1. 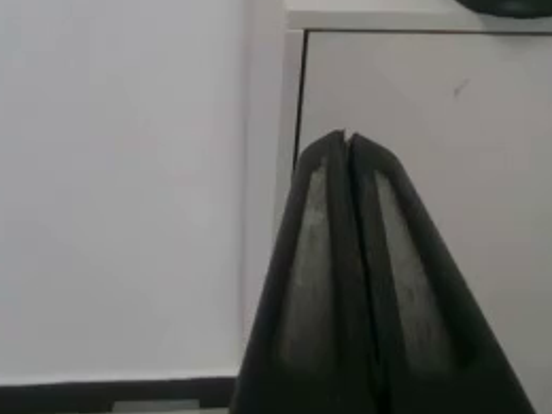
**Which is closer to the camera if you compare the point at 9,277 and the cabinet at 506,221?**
the cabinet at 506,221

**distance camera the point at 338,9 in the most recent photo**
~0.253 m

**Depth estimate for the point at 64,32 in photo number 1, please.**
~0.510 m

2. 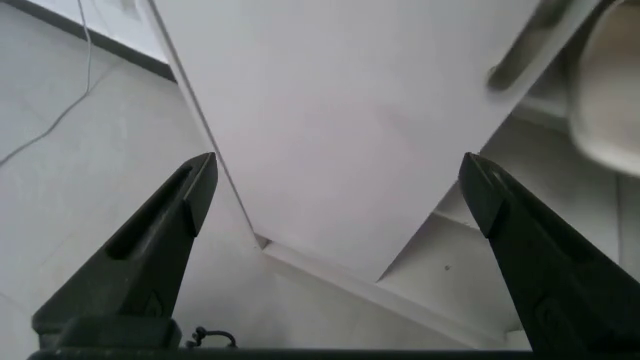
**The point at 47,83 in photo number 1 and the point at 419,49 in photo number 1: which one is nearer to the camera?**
the point at 419,49 in photo number 1

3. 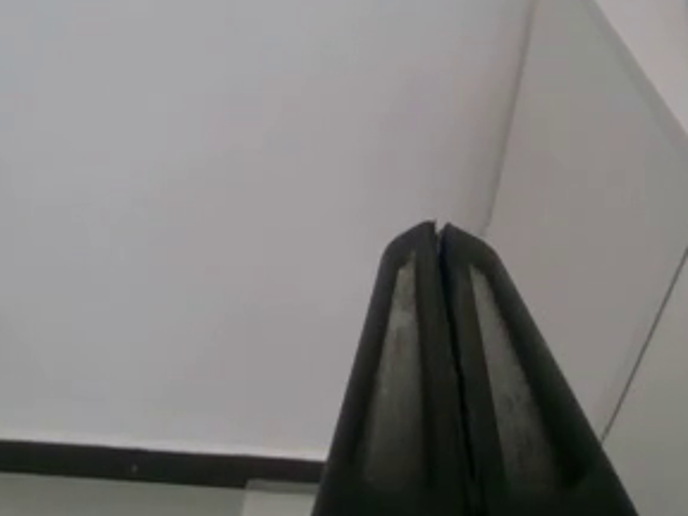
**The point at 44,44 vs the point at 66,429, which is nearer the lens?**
the point at 44,44

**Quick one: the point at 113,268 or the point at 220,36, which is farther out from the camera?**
the point at 113,268

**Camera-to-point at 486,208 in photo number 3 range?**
~0.579 m

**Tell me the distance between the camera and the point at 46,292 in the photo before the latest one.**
~0.672 m

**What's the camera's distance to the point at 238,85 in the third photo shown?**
~0.534 m

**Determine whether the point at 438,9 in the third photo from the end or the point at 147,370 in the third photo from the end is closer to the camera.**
the point at 438,9 in the third photo from the end

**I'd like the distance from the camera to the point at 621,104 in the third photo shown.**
~0.312 m

